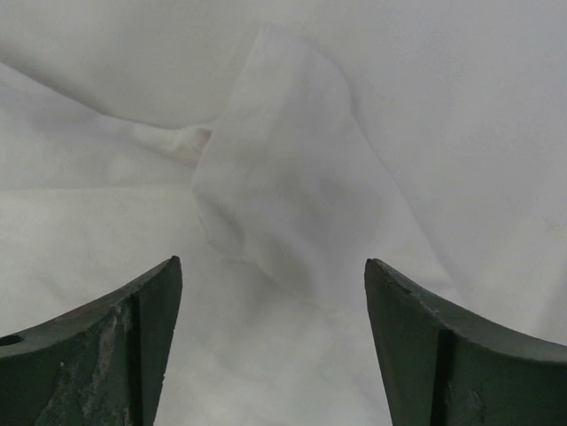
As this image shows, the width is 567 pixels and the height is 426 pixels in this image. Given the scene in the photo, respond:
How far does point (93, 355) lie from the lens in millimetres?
78

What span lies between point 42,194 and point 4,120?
35 millimetres

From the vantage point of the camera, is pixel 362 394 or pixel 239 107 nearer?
pixel 239 107

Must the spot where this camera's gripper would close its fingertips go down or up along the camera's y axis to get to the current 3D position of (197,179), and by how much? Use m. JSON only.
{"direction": "up", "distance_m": 0.037}

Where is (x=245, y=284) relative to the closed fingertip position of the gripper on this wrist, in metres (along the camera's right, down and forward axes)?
(-0.014, 0.013, 0.038)

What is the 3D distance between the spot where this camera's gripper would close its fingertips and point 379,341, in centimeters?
4.7

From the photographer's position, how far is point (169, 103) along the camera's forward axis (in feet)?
0.566

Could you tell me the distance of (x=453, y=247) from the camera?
204 mm

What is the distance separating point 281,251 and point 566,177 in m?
0.165

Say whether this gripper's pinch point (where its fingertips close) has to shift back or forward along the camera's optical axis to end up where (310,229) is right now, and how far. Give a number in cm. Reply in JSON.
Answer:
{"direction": "forward", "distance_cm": 4.1}

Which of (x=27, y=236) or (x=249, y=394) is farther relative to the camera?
(x=249, y=394)

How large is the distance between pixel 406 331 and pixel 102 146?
0.145 meters

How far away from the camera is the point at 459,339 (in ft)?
0.249

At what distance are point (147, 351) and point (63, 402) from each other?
4.2 cm

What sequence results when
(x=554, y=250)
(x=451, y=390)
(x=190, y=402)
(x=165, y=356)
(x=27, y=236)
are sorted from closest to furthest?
(x=451, y=390)
(x=165, y=356)
(x=27, y=236)
(x=190, y=402)
(x=554, y=250)

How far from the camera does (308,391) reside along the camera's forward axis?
19.8 centimetres

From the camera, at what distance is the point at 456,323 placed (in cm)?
8.6

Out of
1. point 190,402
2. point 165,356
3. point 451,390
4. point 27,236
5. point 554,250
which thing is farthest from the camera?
point 554,250

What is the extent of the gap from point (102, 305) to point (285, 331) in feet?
0.370

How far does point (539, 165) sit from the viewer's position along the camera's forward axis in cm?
20.8

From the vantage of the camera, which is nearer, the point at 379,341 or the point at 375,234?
the point at 379,341

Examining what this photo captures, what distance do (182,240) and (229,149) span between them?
1.88 inches

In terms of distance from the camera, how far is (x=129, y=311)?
97 millimetres

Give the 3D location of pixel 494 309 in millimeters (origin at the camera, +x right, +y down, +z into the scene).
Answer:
(118, 54, 213)

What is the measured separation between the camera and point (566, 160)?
21.1cm

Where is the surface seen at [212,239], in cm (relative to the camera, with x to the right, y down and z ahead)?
(-3.4, 1.2, 18.2)

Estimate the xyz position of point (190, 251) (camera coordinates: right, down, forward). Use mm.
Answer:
(-44, 18, 181)
